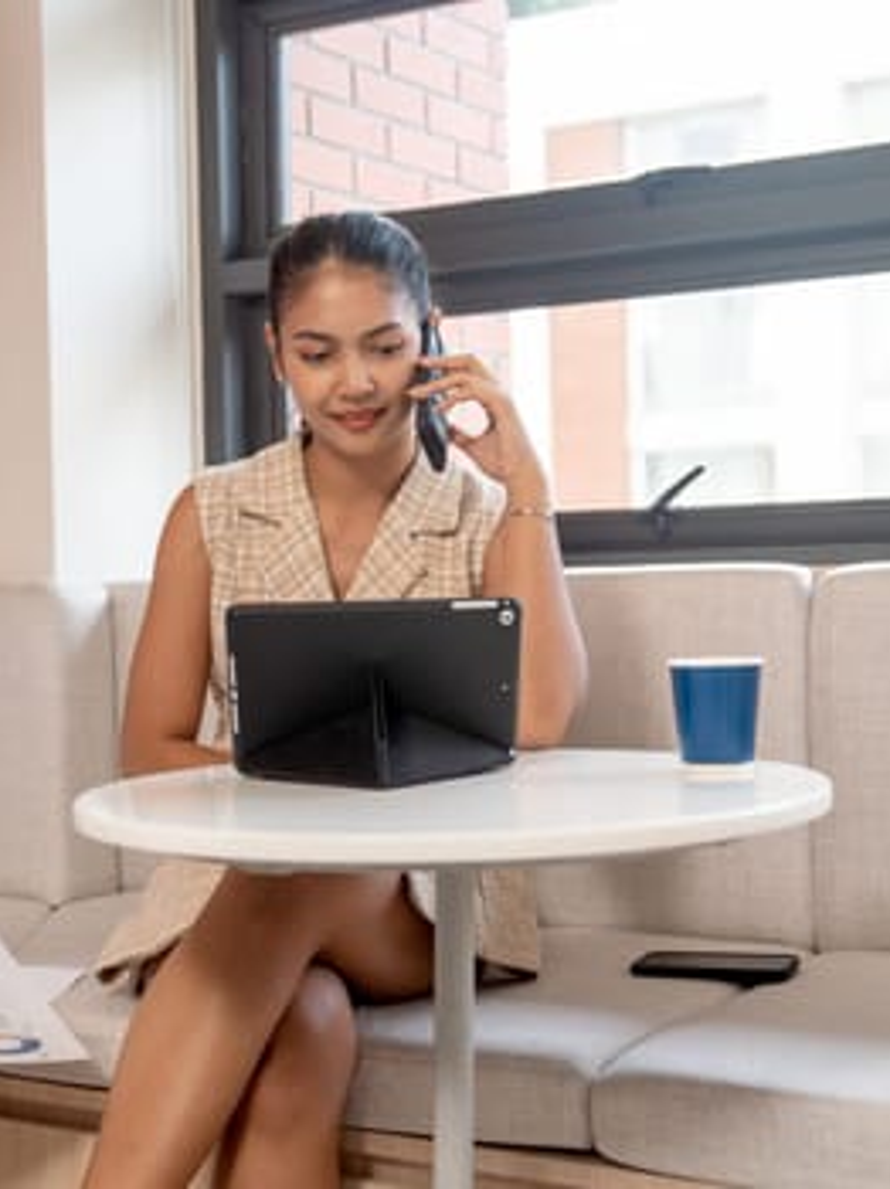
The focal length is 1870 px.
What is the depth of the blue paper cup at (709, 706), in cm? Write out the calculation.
Edges: (716, 657), (716, 768)
Real size across the view ~ 9.4 cm
Size in pixels = 768 - 657 = 111 px
Depth = focal length * real size / size in pixels = 1870 * 9.4 / 111 = 158.4 cm
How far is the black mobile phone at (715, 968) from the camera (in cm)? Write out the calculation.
Edges: (630, 966), (798, 970)
Real size across the view ~ 18.5 cm
Size in pixels = sqrt((798 - 630)**2 + (970 - 966)**2) = 168 px
Depth = focal length * real size / size in pixels = 1870 * 18.5 / 168 = 205.9 cm
